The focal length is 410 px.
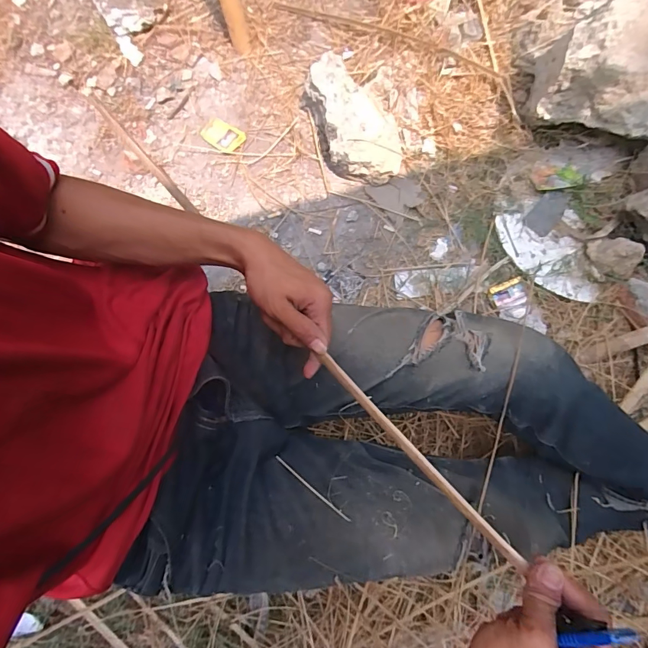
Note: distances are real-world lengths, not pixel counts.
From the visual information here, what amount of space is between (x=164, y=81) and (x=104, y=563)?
3.465ft

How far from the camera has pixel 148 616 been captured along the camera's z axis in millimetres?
687

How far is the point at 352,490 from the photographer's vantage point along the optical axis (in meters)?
0.507

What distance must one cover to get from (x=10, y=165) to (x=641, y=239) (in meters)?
0.994

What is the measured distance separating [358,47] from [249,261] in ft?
2.964

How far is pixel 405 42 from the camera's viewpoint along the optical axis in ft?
3.312

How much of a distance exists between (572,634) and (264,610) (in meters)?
0.553

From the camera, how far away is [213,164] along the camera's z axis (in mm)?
969

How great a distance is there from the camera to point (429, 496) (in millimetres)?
525

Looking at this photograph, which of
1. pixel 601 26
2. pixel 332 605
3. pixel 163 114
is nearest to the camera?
pixel 332 605

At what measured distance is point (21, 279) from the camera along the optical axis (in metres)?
0.302

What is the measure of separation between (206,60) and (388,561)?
1.146 metres

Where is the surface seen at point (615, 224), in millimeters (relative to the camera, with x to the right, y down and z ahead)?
(594, -203, 829)

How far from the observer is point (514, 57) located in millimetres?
973

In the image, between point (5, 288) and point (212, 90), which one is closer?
point (5, 288)

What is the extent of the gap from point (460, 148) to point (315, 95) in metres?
0.354

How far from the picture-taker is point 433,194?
3.018ft

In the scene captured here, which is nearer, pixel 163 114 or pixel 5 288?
pixel 5 288

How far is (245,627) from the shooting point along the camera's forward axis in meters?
0.678

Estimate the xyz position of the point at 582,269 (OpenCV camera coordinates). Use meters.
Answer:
(0.529, -0.111, 0.835)

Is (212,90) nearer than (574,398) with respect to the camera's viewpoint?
No

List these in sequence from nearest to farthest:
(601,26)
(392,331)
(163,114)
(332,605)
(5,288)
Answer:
(5,288) < (392,331) < (332,605) < (601,26) < (163,114)

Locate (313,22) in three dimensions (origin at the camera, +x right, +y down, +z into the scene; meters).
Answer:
(-0.028, -0.769, 1.040)
